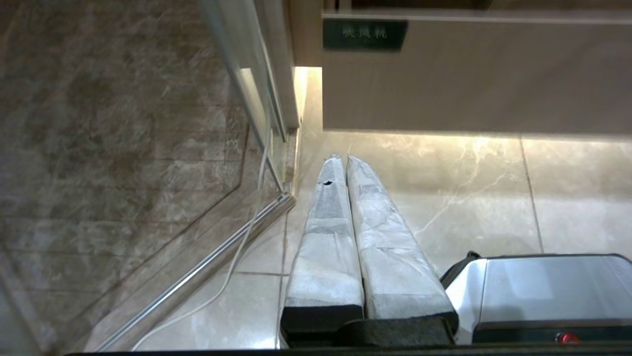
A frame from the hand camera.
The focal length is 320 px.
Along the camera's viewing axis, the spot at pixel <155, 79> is 82 centimetres out.
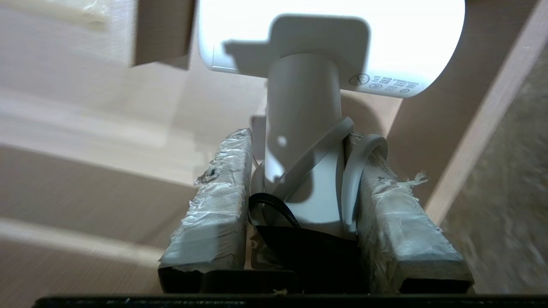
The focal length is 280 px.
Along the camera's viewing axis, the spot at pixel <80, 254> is 25 centimetres out.
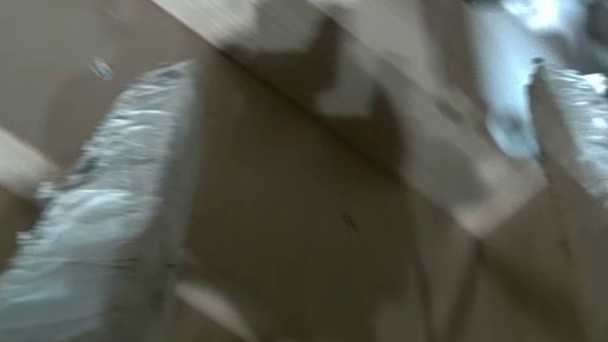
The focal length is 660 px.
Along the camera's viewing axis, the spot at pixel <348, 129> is 29 centimetres out.
